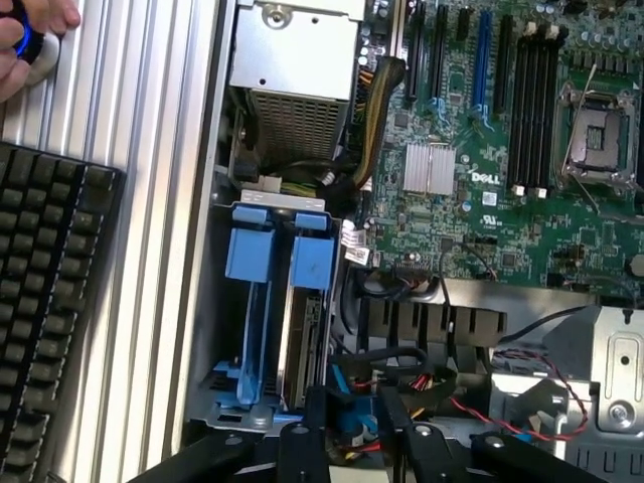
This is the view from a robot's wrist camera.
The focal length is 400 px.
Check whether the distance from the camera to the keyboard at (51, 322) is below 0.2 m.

no

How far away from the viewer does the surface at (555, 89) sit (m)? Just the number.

0.357

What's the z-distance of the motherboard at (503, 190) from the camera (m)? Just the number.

0.353

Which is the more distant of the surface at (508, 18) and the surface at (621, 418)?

surface at (508, 18)

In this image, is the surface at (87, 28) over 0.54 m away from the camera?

no

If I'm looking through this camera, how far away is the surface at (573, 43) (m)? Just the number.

0.363

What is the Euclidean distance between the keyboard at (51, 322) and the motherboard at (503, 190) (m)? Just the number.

0.396

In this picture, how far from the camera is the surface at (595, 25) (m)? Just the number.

0.366

